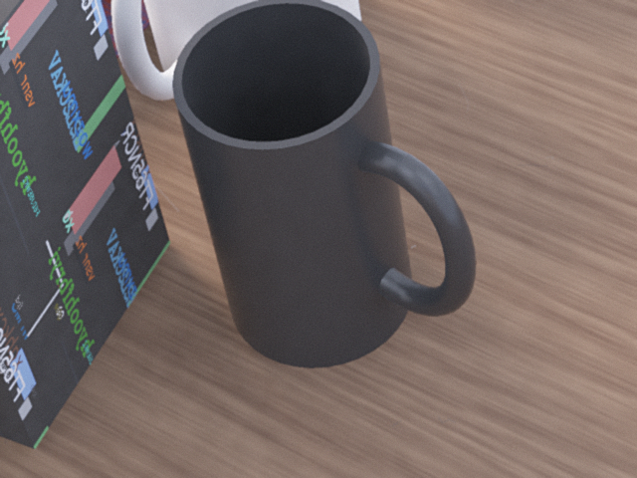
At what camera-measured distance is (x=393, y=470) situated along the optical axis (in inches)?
26.25

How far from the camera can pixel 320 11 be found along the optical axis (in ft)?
2.119

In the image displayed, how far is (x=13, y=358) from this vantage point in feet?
2.160

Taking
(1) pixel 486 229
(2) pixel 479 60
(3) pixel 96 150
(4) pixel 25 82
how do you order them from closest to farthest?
1. (4) pixel 25 82
2. (3) pixel 96 150
3. (1) pixel 486 229
4. (2) pixel 479 60

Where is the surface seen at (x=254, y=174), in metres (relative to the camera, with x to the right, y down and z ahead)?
(-0.020, -0.020, 0.620)

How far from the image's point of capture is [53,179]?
649mm

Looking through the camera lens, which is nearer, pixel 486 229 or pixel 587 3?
pixel 486 229

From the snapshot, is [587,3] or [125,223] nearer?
[125,223]

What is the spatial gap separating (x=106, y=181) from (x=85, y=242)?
22 millimetres

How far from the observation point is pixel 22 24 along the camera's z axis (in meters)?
0.607

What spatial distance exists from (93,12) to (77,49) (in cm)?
1.3

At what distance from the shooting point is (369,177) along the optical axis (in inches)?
25.14

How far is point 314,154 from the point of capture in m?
0.614

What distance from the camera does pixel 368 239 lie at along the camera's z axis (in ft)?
2.154

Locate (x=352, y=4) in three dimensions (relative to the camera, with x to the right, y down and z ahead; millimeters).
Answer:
(13, -89, 775)

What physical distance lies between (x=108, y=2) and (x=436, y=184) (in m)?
0.250

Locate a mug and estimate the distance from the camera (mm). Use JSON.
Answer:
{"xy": [314, 191], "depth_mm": 626}

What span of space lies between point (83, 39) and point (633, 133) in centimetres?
21.8
